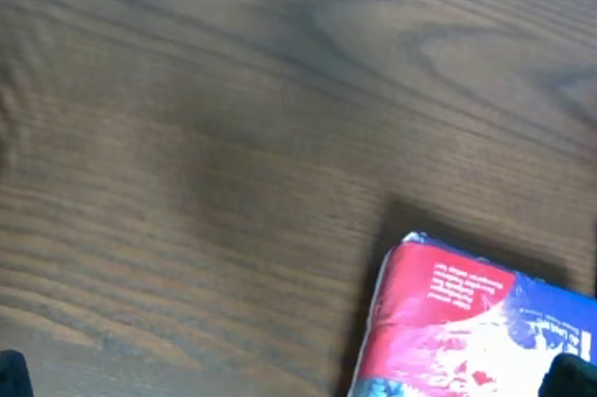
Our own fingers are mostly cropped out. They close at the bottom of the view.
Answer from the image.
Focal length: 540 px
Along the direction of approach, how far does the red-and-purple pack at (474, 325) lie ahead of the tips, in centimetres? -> 15.2cm
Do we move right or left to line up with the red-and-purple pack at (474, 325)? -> right
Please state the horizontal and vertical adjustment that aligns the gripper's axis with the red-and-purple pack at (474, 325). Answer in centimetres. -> 10.0cm right and 11.3cm down
